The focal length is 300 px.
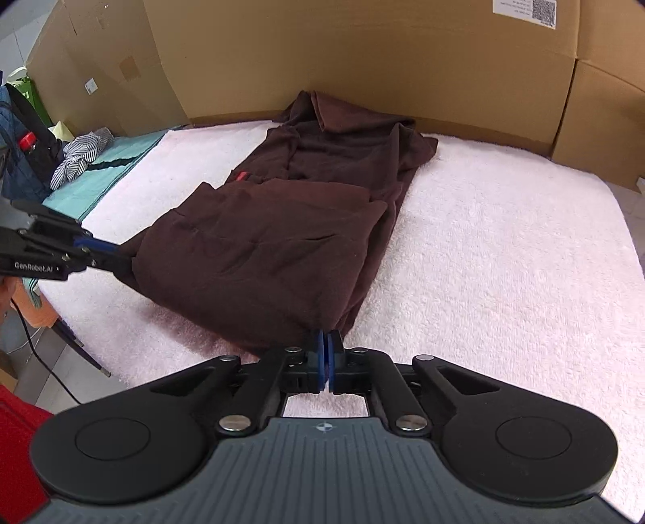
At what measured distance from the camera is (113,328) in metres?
0.234

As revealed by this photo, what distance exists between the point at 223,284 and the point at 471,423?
0.142m

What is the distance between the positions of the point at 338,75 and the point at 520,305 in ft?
1.221

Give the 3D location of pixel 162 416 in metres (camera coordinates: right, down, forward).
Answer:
(-0.036, 0.032, 0.052)

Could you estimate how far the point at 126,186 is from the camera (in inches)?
17.00

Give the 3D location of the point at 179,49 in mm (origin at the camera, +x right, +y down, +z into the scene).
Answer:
(-255, -378, 365)

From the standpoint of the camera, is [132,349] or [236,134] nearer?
[132,349]

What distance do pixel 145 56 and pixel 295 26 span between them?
1.183ft

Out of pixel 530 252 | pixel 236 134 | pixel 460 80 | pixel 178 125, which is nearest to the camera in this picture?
pixel 530 252

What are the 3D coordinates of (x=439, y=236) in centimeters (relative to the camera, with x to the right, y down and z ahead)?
(9.9, -2.9, 25.1)

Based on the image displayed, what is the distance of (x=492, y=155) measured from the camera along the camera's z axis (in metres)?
0.333

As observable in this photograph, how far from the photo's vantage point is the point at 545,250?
8.76 inches

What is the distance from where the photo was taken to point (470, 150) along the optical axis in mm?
343

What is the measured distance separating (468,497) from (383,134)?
0.388 meters

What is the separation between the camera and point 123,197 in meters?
0.406

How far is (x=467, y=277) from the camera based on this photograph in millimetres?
219

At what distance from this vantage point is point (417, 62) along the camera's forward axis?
1.006 ft

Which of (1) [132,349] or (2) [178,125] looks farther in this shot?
(2) [178,125]

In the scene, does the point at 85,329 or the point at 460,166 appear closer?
the point at 85,329

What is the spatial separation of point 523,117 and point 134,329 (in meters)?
0.523

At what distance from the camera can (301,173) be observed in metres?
0.320

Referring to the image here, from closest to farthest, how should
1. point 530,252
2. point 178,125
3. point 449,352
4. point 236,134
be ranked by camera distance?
point 449,352 < point 530,252 < point 236,134 < point 178,125

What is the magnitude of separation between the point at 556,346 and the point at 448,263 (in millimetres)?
113
